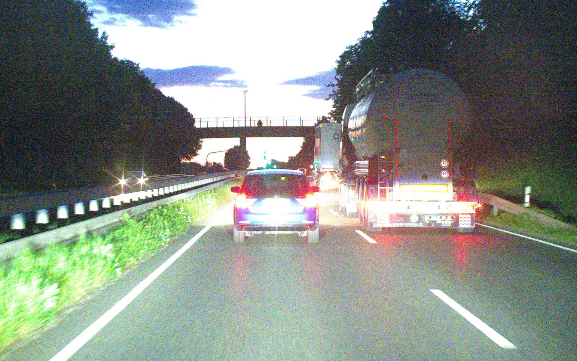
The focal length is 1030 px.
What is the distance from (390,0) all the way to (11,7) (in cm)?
2668

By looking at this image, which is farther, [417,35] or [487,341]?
[417,35]

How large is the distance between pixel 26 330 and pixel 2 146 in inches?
2282

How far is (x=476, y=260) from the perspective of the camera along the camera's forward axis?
16812 millimetres

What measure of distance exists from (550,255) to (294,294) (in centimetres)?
726

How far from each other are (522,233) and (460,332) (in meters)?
14.4

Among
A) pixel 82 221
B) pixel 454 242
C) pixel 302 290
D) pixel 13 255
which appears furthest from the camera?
pixel 454 242

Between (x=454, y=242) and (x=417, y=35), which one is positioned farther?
(x=417, y=35)

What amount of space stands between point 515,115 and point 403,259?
62.0 m

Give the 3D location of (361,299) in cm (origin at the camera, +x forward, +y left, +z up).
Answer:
(1204, -87, -142)

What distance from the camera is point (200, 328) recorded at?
31.5 ft

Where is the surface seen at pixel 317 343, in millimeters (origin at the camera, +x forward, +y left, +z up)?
(8840, -268, -1422)

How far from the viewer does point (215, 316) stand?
10422 mm

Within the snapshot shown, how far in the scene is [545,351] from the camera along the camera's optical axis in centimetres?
854

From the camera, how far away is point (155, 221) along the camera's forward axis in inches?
802

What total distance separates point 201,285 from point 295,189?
238 inches

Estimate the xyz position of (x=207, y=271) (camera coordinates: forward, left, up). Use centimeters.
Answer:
(1493, 114, -136)

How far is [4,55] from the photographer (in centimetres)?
5243

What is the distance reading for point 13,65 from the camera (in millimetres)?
53816

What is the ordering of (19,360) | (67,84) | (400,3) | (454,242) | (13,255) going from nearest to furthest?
(19,360), (13,255), (454,242), (67,84), (400,3)

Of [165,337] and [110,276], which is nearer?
[165,337]

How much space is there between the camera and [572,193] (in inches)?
1333

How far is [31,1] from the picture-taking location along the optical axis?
54520 mm
